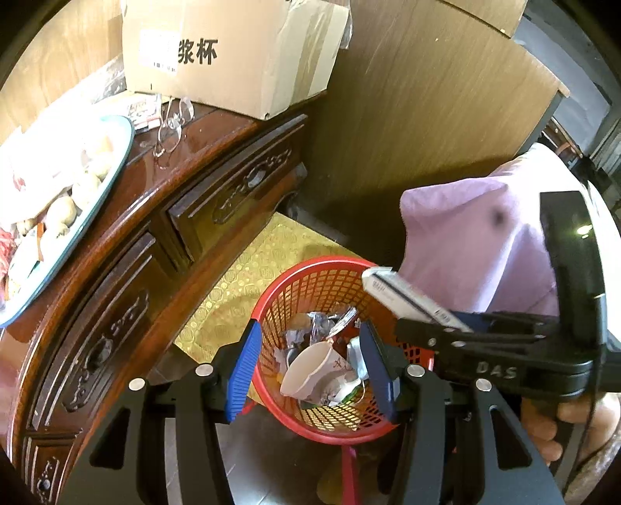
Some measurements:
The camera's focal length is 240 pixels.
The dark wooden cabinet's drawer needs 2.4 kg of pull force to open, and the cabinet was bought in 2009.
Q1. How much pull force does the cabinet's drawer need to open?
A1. 2.4 kg

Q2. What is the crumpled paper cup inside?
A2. A red basket with holes

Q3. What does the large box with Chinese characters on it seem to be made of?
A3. Cardboard

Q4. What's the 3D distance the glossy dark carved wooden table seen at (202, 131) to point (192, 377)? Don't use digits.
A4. twenty-eight centimetres

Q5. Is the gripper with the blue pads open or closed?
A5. The gripper is open.

